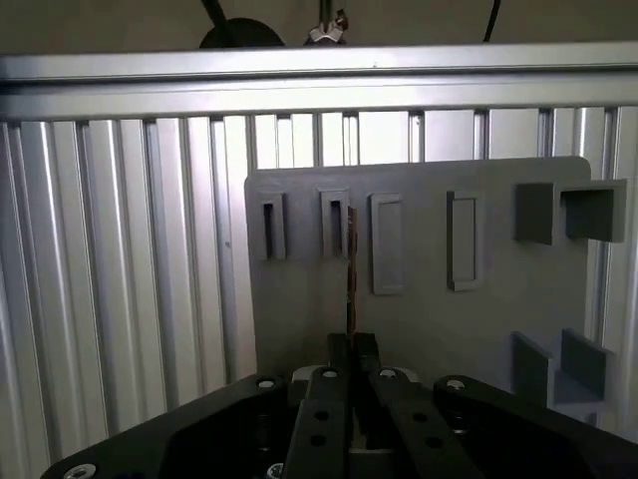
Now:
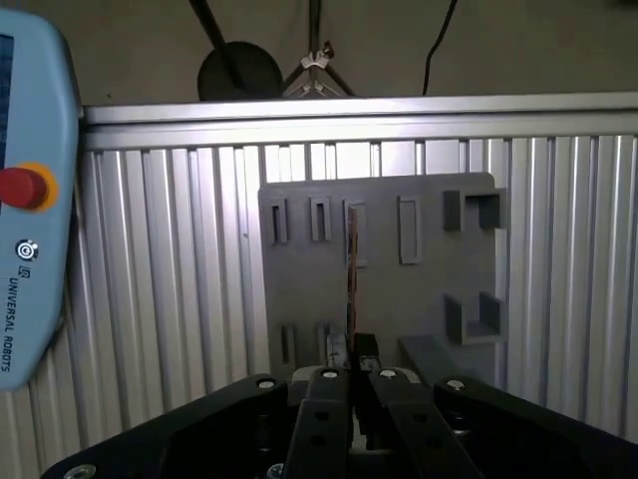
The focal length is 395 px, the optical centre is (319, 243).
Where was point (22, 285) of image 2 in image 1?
out of view
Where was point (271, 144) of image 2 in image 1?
[265, 113]
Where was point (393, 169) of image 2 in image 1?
[440, 151]
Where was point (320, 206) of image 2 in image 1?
[335, 204]
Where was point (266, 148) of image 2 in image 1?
[257, 119]
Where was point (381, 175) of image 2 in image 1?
[424, 159]
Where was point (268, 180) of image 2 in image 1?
[260, 165]
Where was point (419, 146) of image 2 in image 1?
[478, 118]
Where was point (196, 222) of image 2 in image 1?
[157, 225]
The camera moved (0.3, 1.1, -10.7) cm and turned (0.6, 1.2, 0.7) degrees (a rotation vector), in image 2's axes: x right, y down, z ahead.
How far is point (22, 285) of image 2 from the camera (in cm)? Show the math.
In image 1: out of view, so can't triangulate
Depth by eye ≈ 30.7 cm
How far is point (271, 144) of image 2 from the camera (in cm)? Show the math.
In image 1: (265, 113)
Lens distortion: small
Corrected for the turn = (265, 113) rotated by (-0.6, -1.2, -0.7) degrees = (255, 118)
Disparity in y = 118 - 144 = -26 px
Pixels from centre = 118 - 243 = -125 px
Depth = (focal length × move down - pixels from centre × move ahead) / disparity = (395 × 1.1 - (-125) × (-10.7)) / (-26) = (434.5 - 1337.5) / (-26) = -903 / (-26) = 34.7 cm
